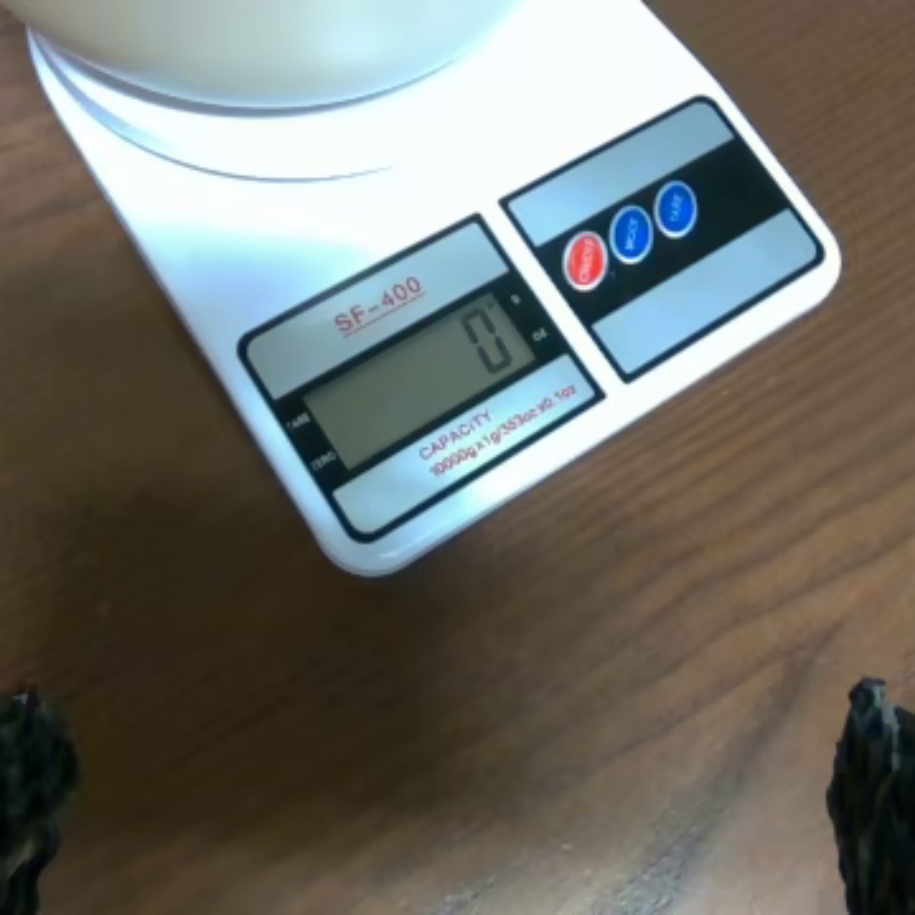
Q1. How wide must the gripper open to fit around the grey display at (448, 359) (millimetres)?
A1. 20 millimetres

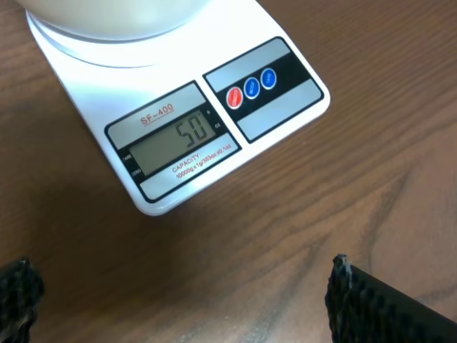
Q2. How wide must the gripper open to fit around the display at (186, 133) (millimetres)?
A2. 20 millimetres

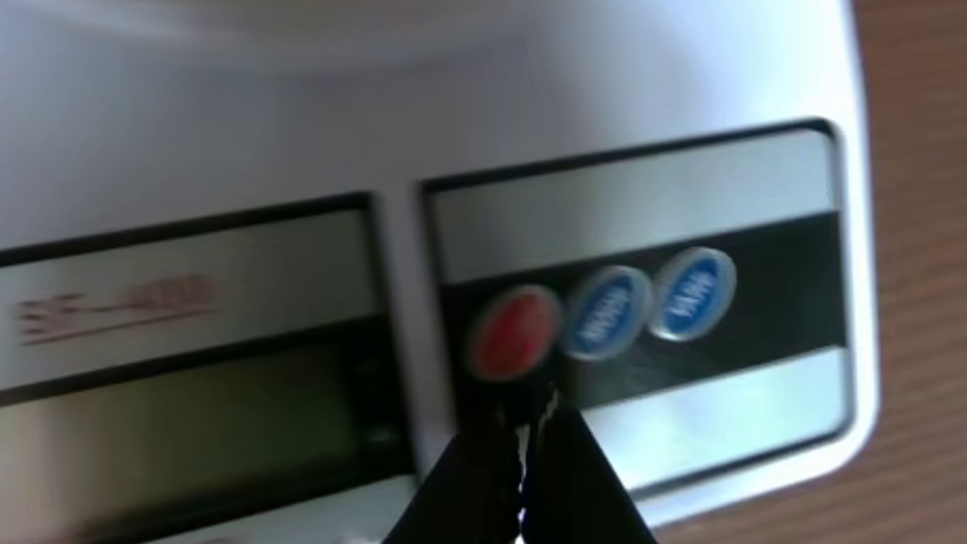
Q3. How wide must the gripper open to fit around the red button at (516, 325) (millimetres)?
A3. 12 millimetres

